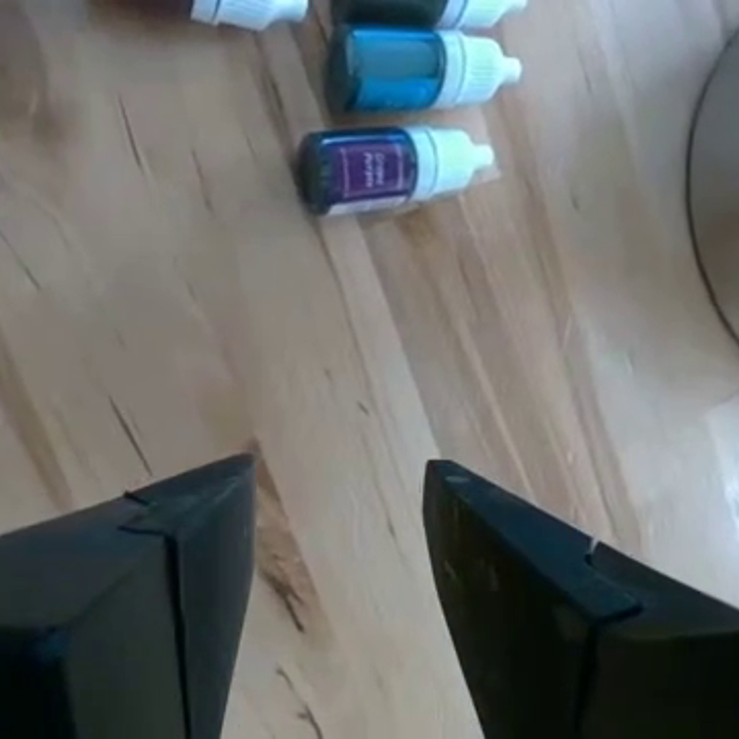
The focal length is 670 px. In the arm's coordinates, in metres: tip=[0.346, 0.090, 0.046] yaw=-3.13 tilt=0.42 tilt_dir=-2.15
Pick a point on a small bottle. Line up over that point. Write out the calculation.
Small bottle: pixel (366, 167)
Spot straight below the gripper: (273, 445)
Offset right in the picture ≈ 0.017 m
Offset up in the picture ≈ 0.065 m
Picture right, in the arm's axes = (cos(yaw), sin(yaw)) = (cos(-3.13), sin(-3.13)) = (-1.000, -0.012)
Picture up, in the arm's axes = (-sin(yaw), cos(yaw)) = (0.012, -1.000)
Move = offset right × picture right + offset up × picture up = 0.017 × (-1.000, -0.012) + 0.065 × (0.012, -1.000) = (-0.016, -0.065) m
Target = tip + move = (0.346, 0.090) + (-0.016, -0.065) = (0.330, 0.025) m
Distance to move = √((-0.016)² + (-0.065)²) = 0.067 m
Lined up to begin with (within 0.02 m)? 0.067 ≥ 0.02, so no
